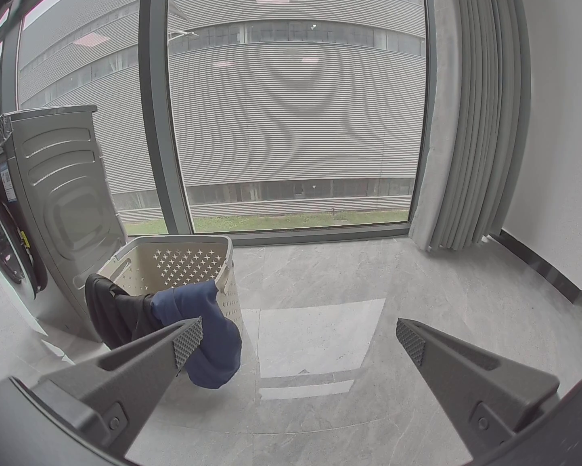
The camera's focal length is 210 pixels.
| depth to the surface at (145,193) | 43 in. |
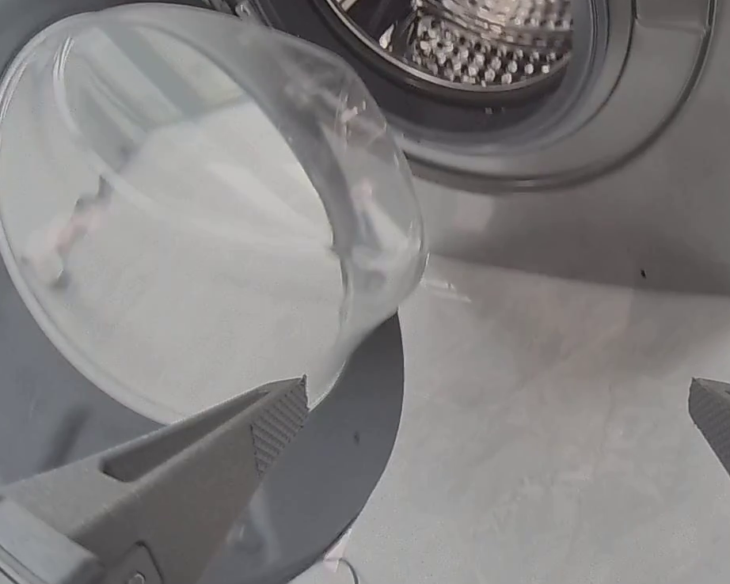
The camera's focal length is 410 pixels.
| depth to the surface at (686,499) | 14 in. |
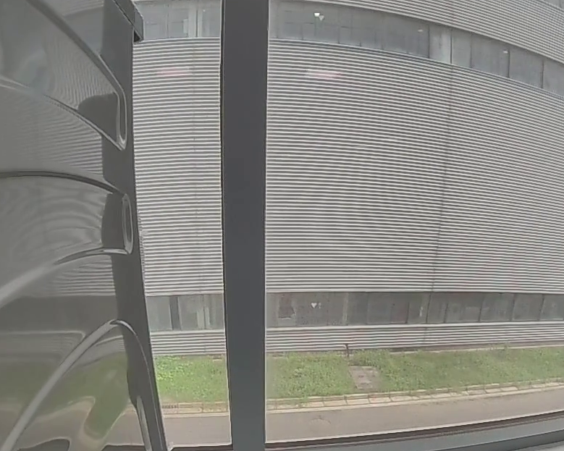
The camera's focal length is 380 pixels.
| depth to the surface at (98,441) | 7 in. |
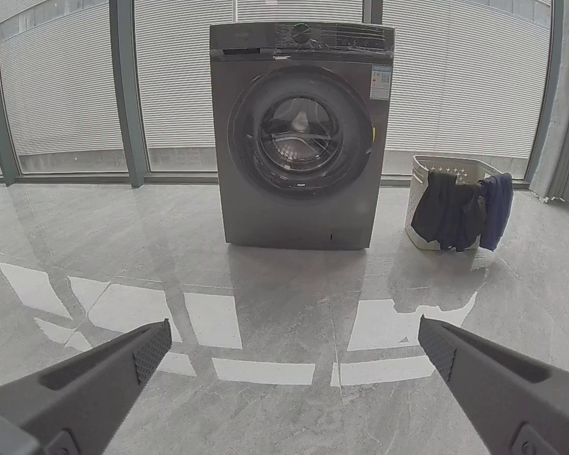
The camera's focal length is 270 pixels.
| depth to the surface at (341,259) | 41 in. |
